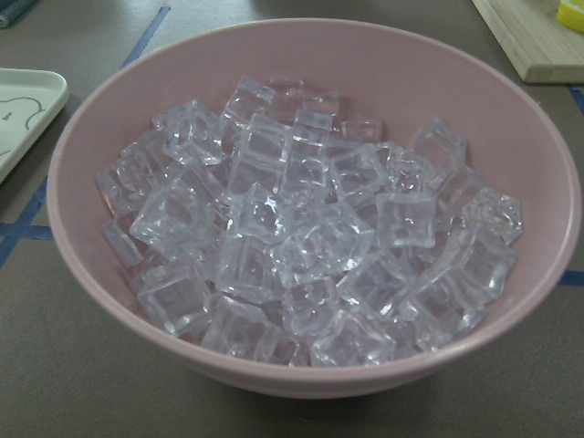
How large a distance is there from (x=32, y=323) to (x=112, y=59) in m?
0.272

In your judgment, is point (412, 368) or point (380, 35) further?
point (380, 35)

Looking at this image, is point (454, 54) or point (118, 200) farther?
point (454, 54)

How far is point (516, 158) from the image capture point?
18.8 cm

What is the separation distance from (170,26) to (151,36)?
2.9 cm

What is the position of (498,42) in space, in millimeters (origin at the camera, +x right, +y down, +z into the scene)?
(202, -176, 415)

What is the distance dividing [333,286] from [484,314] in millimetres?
55

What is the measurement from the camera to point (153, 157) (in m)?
0.204

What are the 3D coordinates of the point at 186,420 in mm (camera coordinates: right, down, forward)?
(-48, 89, 190)

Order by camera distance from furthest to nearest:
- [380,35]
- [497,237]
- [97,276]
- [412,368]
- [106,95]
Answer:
[380,35] > [106,95] > [497,237] > [97,276] > [412,368]

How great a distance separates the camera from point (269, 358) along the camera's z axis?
149 millimetres

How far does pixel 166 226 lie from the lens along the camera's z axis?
17.7 centimetres

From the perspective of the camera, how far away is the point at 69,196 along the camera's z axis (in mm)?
160

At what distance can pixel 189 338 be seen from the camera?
0.499 feet

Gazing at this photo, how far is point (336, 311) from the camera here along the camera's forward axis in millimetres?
157

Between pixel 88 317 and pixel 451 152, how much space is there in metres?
0.205

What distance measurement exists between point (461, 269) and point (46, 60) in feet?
1.354

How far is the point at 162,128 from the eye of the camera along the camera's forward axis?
214 mm

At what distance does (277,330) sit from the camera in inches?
6.11

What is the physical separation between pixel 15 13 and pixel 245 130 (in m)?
0.397

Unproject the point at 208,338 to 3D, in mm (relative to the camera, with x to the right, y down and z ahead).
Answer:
(-29, 41, 148)

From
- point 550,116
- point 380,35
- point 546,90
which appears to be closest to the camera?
point 380,35

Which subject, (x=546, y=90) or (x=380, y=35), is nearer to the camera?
(x=380, y=35)
